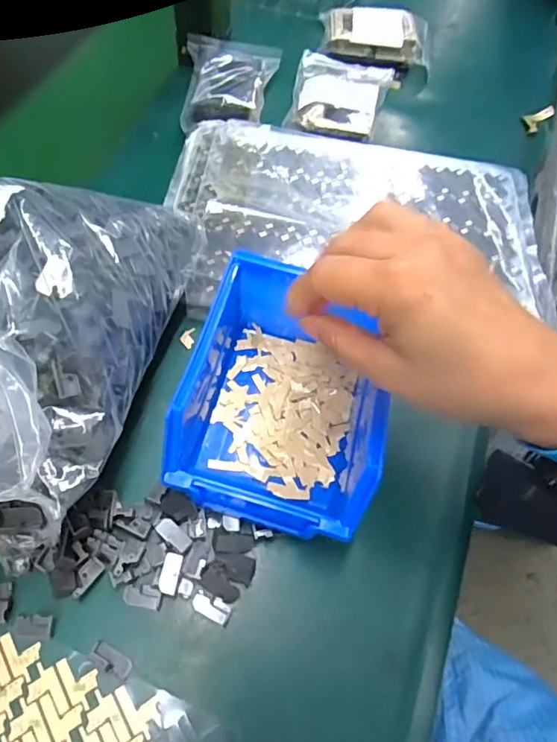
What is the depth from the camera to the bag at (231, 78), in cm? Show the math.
Edges: (186, 50), (282, 50)
Physical size parallel to the image plane ≈ 8.8 cm
Size in pixels = 282 − 186 = 96 px
Focal length ≈ 530 px
Distance from the camera = focal length × physical size ÷ size in pixels = 530 × 8.8 ÷ 96 = 48.6 cm
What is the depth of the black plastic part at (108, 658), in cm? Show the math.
Edges: (92, 649), (130, 674)
Physical size parallel to the image plane ≈ 2.3 cm
Size in pixels = √((130 − 92)² + (674 − 649)²) = 45 px
Distance from the camera = focal length × physical size ÷ size in pixels = 530 × 2.3 ÷ 45 = 27.1 cm
